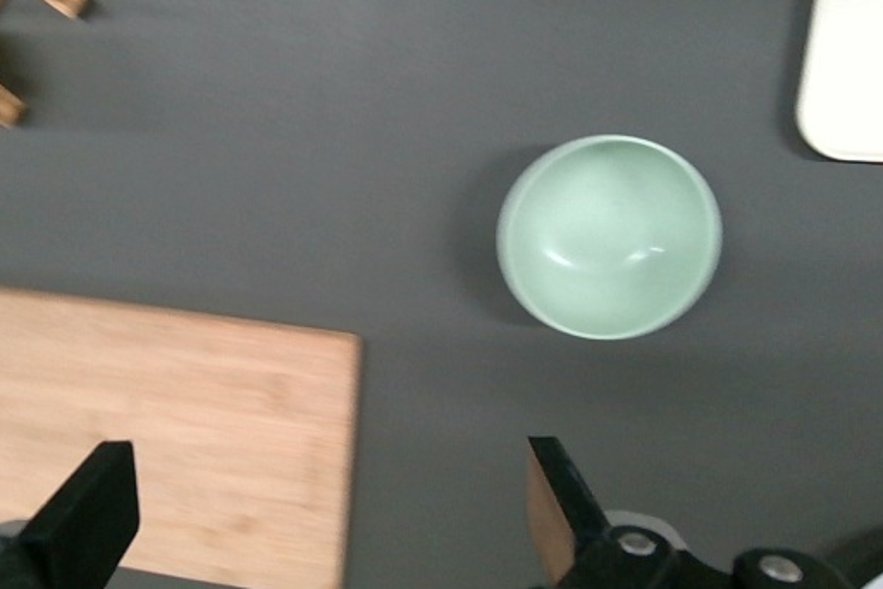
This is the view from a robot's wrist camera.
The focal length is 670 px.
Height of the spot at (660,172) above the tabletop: 34 mm.
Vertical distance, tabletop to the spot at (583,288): 18 mm.
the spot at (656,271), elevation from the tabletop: 28 mm.
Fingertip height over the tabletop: 342 mm.
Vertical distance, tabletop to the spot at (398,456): 0 mm.
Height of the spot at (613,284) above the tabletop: 19 mm.
